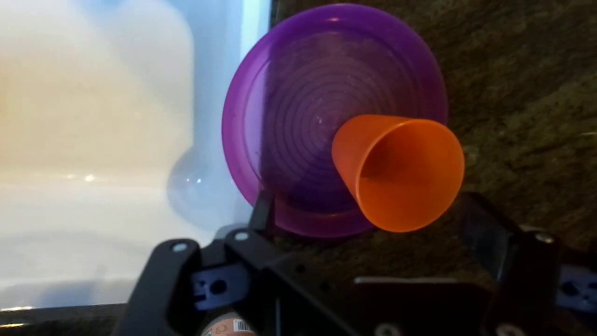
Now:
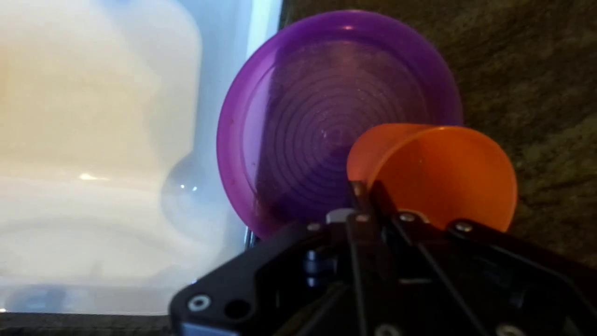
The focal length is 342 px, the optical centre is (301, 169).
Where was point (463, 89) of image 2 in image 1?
[446, 68]
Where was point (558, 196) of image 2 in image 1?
[539, 160]
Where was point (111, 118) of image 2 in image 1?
[112, 120]
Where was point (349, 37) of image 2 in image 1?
[337, 28]
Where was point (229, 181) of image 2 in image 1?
[236, 171]
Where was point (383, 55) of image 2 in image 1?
[369, 42]
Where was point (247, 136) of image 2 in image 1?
[249, 128]
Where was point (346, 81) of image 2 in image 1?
[337, 69]
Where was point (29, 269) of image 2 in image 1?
[52, 269]
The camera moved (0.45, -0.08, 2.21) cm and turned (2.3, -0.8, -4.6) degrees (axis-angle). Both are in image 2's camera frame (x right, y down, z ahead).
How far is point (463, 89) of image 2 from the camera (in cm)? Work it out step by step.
Match in image 1: (446, 68)
Lens distortion: small
Without the rotation = (446, 68) rotated by (-2.3, 0.8, 4.6) degrees = (457, 94)
Disparity in x = 457 - 463 = -6 px, too small to triangulate
Depth by eye: about 28.1 cm
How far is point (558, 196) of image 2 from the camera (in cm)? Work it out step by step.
Match in image 1: (539, 160)
Lens distortion: small
Without the rotation = (539, 160) rotated by (-2.3, 0.8, 4.6) degrees = (546, 193)
Disparity in x = 546 - 558 = -12 px
Pixels from centre = 546 - 301 = 245 px
Depth = (focal length * move right - pixels from centre * move ahead) / disparity = (342 * 0.45 - 245 * 2.21) / (-12) = (153.9 - 541.45) / (-12) = -387.55 / (-12) = 32.3 cm
